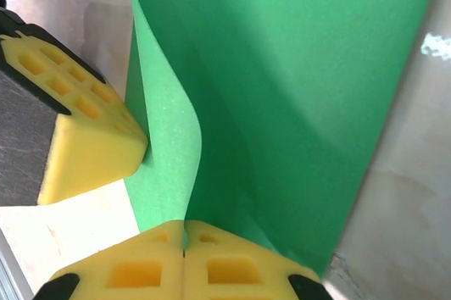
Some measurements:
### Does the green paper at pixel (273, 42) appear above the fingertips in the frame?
yes

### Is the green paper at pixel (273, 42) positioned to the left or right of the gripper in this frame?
right

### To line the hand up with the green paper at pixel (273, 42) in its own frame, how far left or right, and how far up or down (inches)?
0.9 to the right / 2.0 up

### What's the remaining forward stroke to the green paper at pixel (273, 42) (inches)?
0.8

